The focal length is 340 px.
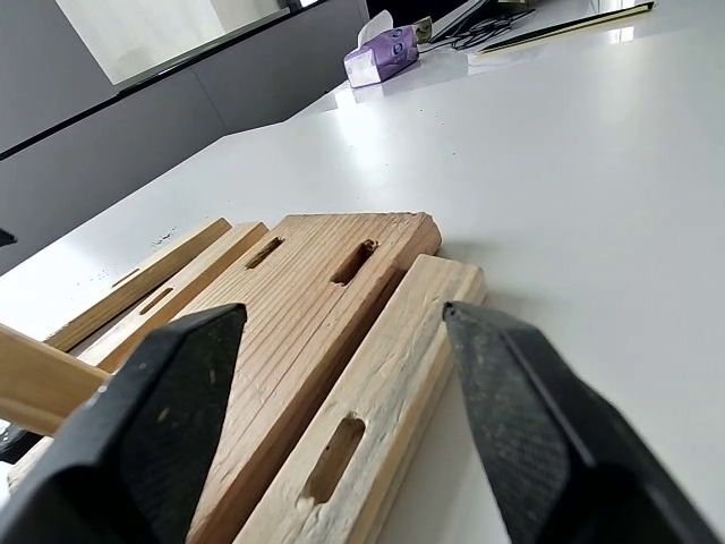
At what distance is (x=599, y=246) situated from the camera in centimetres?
16.3

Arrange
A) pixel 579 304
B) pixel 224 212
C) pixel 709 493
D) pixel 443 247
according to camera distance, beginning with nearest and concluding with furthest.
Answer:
pixel 709 493
pixel 579 304
pixel 443 247
pixel 224 212

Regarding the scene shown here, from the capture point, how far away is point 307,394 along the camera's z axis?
14.1 centimetres

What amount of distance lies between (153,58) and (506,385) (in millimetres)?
1821

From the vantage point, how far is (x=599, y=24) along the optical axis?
0.430m

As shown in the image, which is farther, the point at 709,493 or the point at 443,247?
the point at 443,247

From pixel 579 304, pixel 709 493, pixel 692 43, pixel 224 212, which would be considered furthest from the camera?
pixel 224 212

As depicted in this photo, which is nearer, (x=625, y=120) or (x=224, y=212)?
(x=625, y=120)

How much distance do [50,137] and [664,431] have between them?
61.88 inches

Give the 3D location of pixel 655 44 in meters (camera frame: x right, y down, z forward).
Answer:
(0.284, -0.231, 0.316)

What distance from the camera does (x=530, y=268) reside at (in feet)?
0.556

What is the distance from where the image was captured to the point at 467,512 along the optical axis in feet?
0.342

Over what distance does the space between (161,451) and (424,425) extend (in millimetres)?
90

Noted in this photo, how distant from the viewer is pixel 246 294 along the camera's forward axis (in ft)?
0.699

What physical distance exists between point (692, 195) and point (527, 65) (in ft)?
1.116

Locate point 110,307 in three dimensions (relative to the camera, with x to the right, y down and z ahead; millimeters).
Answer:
(-225, 15, 321)

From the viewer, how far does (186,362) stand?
0.070 meters

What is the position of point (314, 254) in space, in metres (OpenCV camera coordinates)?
(-0.024, -0.023, 0.217)

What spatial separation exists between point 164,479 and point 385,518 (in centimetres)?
7.6

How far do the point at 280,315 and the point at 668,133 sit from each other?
0.839 ft

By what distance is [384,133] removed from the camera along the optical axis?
42.7cm

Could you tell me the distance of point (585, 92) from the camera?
0.294m

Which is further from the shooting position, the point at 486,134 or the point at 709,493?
the point at 486,134
